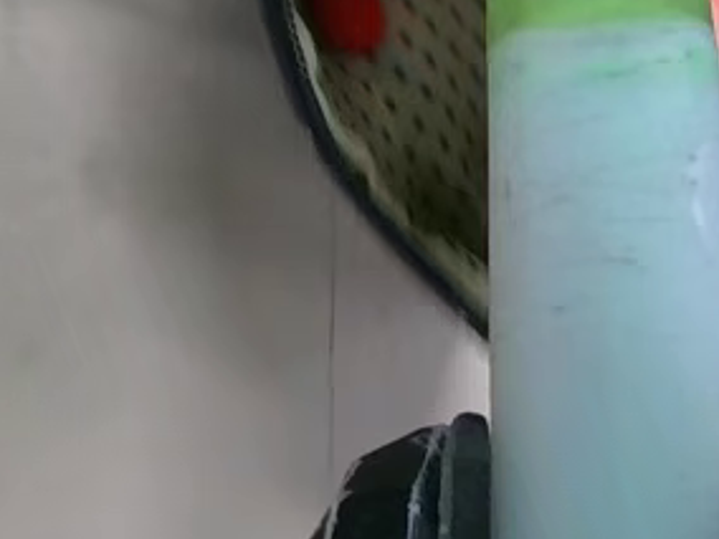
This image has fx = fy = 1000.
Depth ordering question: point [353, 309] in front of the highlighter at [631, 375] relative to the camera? no
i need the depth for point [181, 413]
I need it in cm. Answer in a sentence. Point [181, 413] sits 21.7 cm from the camera.
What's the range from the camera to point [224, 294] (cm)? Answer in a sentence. The depth at point [224, 294] is 22.9 cm.
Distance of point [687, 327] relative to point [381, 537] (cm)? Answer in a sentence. The straight-line distance between point [381, 537] and point [687, 327] is 3.4 cm.
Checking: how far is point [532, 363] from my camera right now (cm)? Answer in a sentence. In this image, the depth of point [532, 363] is roughly 8.8 cm.
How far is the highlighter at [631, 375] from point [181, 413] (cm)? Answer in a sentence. The highlighter at [631, 375] and point [181, 413] are 14.7 cm apart.
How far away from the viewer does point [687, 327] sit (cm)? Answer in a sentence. The camera's distance to point [687, 327] comes out to 8.5 cm.
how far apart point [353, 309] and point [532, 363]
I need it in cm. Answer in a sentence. In the real scene, point [353, 309] and point [532, 363] are separated by 17.0 cm, point to point.
